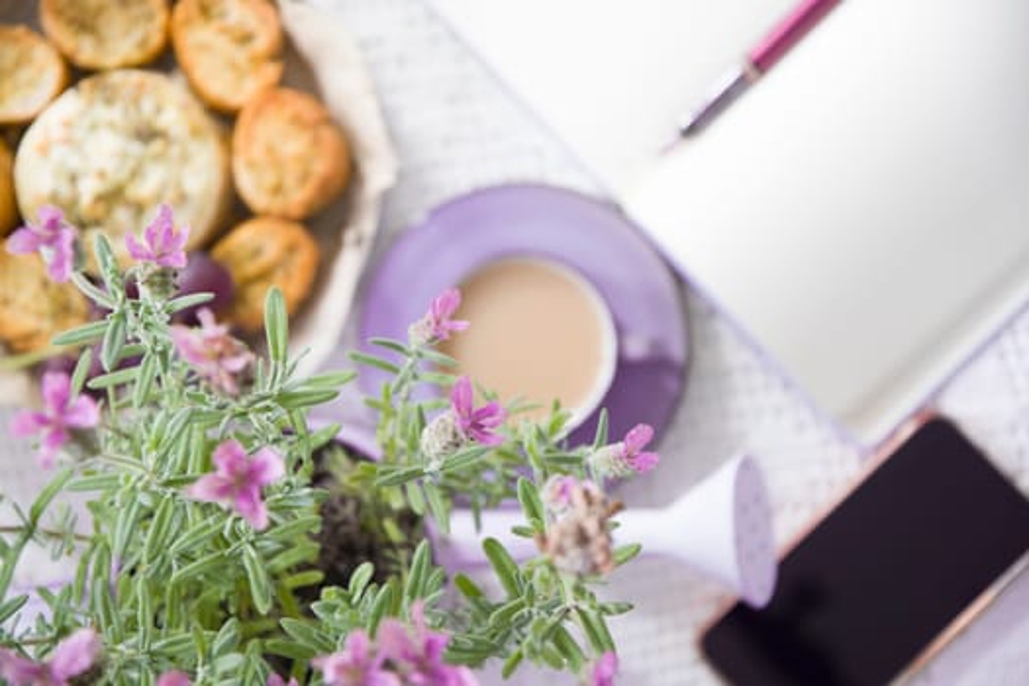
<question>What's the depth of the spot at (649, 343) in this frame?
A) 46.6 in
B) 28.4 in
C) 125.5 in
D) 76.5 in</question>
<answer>B</answer>
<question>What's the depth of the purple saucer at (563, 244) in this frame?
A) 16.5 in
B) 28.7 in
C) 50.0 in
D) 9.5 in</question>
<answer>B</answer>
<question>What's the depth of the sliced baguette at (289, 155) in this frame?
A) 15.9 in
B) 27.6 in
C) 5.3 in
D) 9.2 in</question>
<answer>B</answer>
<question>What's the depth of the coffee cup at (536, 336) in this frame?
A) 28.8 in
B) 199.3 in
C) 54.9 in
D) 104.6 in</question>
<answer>A</answer>
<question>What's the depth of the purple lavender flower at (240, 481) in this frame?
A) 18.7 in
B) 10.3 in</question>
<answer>A</answer>
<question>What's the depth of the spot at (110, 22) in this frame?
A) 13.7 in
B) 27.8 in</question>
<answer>B</answer>
